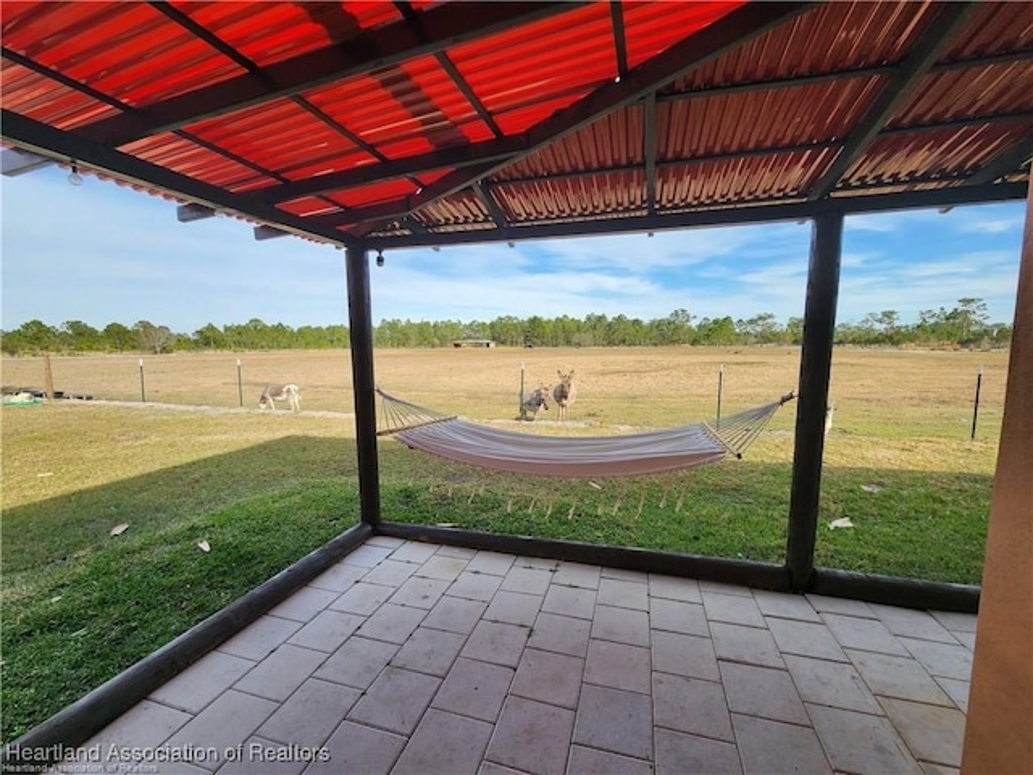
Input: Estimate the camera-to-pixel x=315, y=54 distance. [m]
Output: approx. 1.97 m
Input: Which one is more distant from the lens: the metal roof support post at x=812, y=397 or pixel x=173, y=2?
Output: the metal roof support post at x=812, y=397
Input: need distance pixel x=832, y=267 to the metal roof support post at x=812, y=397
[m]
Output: approx. 0.89 m
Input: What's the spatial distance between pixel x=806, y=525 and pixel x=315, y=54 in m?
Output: approx. 4.00 m
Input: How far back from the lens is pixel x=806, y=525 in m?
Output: approx. 3.47 m
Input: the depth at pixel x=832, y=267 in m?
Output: approx. 3.24 m
